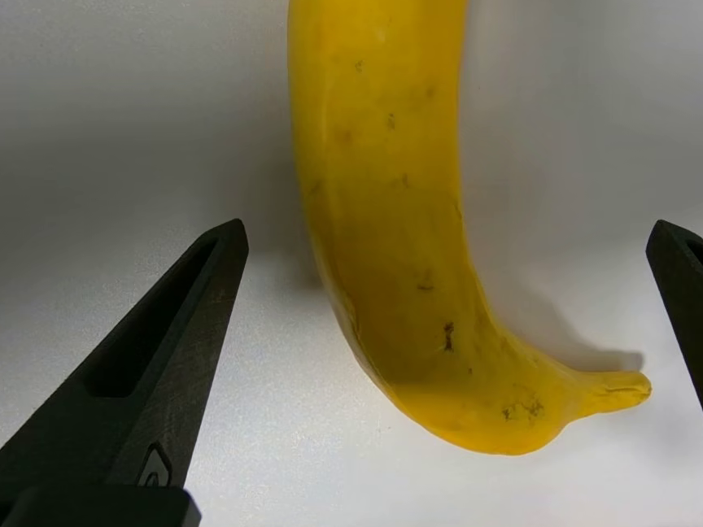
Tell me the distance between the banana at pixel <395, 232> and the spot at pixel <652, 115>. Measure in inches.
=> 4.5
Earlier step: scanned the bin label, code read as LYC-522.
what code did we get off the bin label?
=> The bin label code was LYC-522.
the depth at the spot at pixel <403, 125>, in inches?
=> 3.8
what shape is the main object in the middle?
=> It's long and curved, narrowing to a stubby tip at the lower right.
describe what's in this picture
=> A yellow banana with a few dark marks lies on a plain light grey surface, with a black gripper finger visible on either side.
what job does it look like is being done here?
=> It looks like the open gripper is lined up to pick up a banana.
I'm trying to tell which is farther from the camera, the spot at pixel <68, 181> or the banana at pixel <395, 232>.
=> spot at pixel <68, 181>
